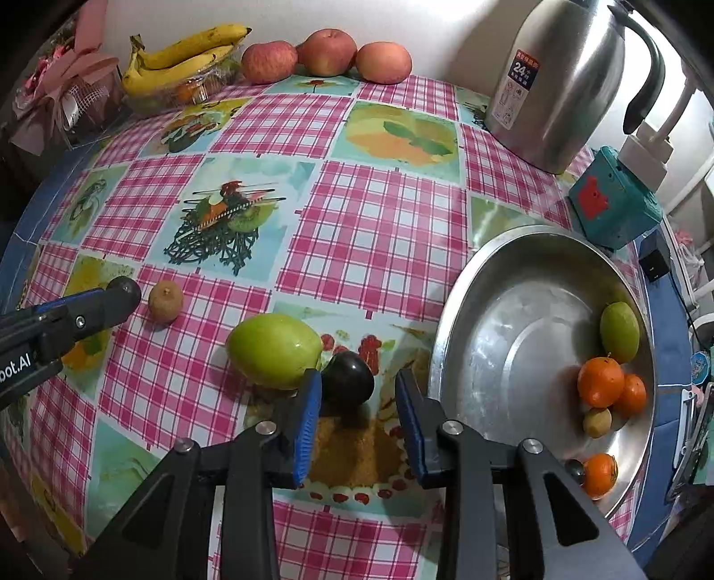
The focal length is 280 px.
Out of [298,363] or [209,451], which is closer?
[209,451]

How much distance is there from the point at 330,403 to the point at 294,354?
0.138ft

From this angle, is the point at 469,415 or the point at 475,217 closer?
the point at 469,415

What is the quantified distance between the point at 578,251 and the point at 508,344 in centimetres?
10.0

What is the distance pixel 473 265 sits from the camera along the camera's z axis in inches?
5.51

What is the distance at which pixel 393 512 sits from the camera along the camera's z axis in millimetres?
122

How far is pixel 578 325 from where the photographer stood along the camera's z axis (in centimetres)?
16.6

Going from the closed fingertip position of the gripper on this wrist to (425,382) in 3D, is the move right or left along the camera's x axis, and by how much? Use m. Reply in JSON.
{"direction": "right", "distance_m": 0.039}

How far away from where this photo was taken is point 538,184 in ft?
0.709

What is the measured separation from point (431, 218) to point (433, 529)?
209 mm

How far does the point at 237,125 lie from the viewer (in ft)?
0.727

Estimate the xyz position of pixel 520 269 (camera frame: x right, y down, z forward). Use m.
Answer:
(0.116, -0.026, 0.167)

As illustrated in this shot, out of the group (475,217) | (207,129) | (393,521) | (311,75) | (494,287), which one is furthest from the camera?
(311,75)

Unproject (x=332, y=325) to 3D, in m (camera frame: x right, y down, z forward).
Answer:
(-0.013, 0.011, 0.158)

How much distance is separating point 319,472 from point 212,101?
41.9cm

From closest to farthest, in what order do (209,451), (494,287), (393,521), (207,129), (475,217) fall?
(209,451)
(393,521)
(494,287)
(475,217)
(207,129)

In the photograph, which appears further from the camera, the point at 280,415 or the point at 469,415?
the point at 469,415

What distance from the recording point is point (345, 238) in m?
0.178

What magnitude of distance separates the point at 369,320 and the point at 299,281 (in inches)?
1.94

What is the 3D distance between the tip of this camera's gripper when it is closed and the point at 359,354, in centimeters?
2.6

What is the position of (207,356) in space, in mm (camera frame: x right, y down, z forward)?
(-91, 30, 148)

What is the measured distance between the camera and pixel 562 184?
0.735ft

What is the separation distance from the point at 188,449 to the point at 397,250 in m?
0.159

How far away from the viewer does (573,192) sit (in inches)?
8.08

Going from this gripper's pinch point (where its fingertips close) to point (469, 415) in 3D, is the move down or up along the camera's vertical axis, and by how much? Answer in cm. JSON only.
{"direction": "down", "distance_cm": 2.7}

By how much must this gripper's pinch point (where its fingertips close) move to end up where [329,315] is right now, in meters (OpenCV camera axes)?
(-0.017, -0.032, 0.031)

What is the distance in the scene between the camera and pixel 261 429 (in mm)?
74
